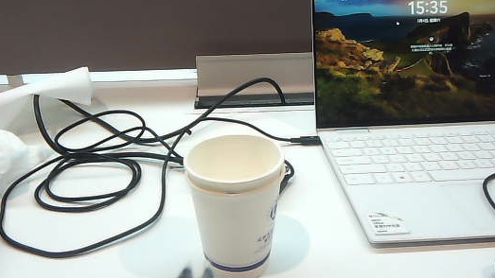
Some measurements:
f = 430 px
- What width must the gripper clear to close on the paper cup? Give it in m. Digits only.
= 0.061
- How much does the paper cup measure along its longest side? Give it in m. Digits only.
= 0.111
- Work out how far the paper cup is from the camera's viewpoint. Give it in m. Digits only.
= 0.287
